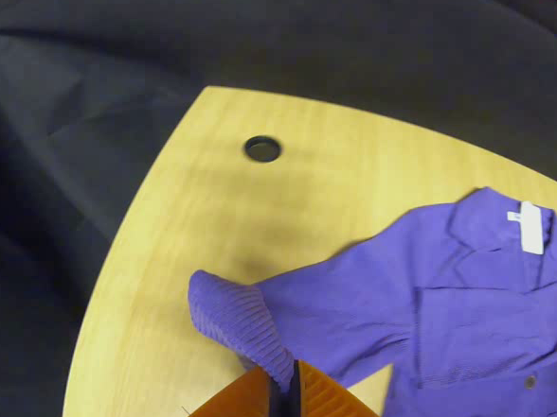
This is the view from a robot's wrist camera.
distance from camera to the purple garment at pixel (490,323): 29 centimetres
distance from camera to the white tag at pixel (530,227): 36 centimetres
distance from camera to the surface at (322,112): 47 centimetres
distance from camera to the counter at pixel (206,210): 36 centimetres
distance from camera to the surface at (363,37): 35 centimetres
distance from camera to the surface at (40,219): 51 centimetres
